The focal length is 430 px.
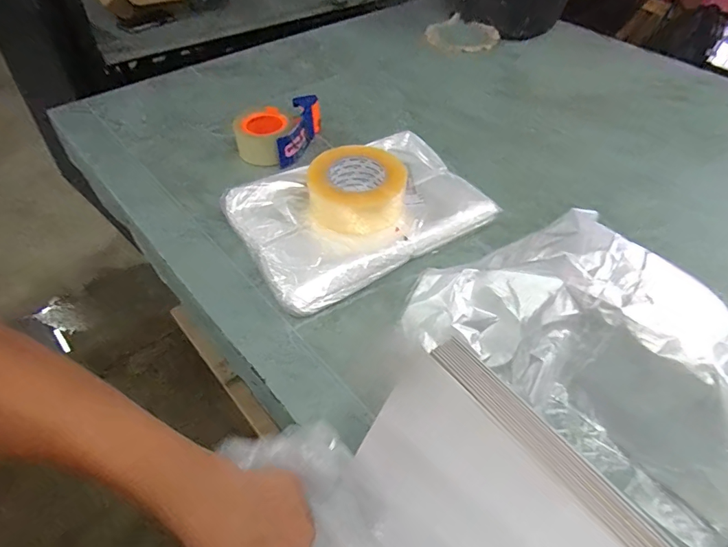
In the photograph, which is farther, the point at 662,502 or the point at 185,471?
the point at 662,502

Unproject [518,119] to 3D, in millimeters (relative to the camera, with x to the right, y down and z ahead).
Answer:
(308, -307, 851)

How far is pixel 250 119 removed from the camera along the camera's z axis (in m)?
0.731

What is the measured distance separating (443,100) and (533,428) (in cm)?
78.7

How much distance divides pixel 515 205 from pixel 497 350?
0.307 metres

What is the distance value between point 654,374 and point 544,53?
944 millimetres

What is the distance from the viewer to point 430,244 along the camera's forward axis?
585 mm

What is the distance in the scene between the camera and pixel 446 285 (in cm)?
49.9

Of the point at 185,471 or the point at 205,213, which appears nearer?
the point at 185,471

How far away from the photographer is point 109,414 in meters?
0.264

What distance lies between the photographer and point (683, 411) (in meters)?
0.377

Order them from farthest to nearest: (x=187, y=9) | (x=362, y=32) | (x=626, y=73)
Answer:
(x=187, y=9) > (x=362, y=32) > (x=626, y=73)

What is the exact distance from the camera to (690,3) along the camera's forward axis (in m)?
1.691

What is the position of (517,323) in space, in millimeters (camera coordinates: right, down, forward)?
(158, 51, 439)

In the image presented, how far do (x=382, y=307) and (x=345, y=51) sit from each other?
77.7cm

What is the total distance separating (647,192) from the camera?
70.4 cm

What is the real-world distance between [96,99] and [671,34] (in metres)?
2.115

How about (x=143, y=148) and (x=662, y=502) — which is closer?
(x=662, y=502)

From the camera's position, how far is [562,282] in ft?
1.374

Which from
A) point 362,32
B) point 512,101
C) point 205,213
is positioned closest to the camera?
point 205,213

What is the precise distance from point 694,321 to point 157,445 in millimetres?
448

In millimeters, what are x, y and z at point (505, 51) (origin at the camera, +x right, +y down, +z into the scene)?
(356, -558, 1069)

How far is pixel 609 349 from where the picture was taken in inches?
16.21
